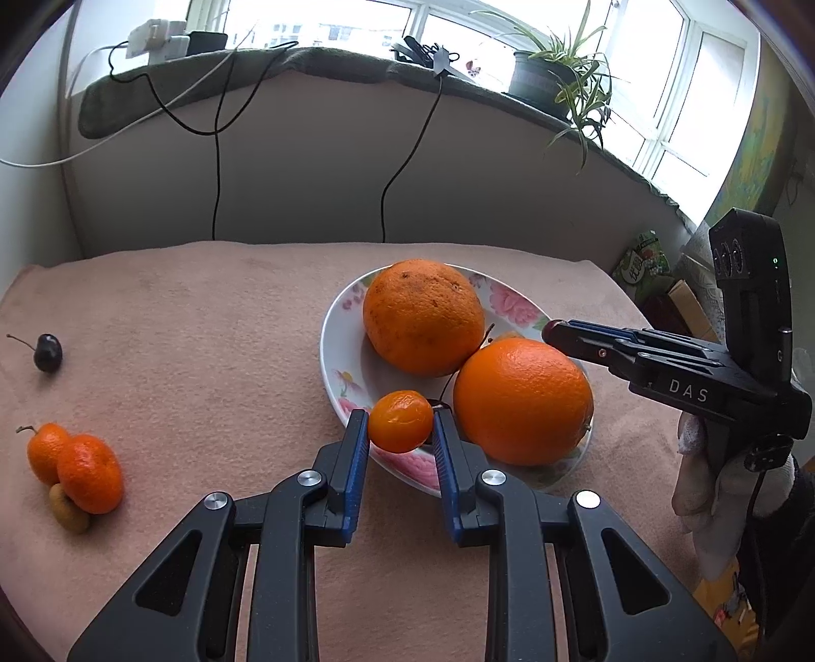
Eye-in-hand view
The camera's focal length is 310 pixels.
Am I right that the brown fruit at (423, 313) is wider than 80 mm? (yes/no)
no

Find the real distance, not the image one, between the flowered plate at (357, 378) and the pink cloth at (191, 366).
107 mm

